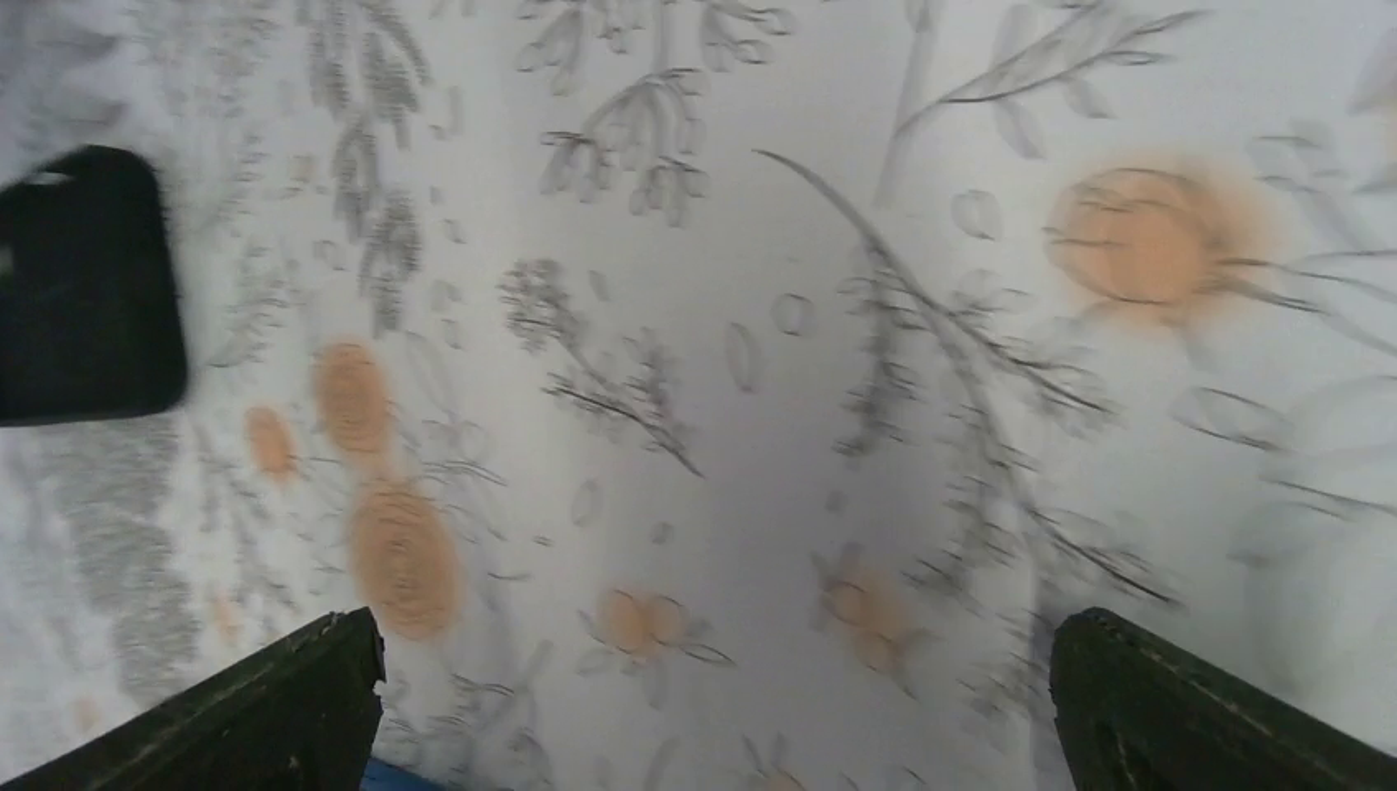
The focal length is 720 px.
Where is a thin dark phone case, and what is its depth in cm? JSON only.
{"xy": [94, 363], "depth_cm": 21.1}
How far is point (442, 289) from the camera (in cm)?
15.1
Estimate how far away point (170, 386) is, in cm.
20.6
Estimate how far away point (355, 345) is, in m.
0.17
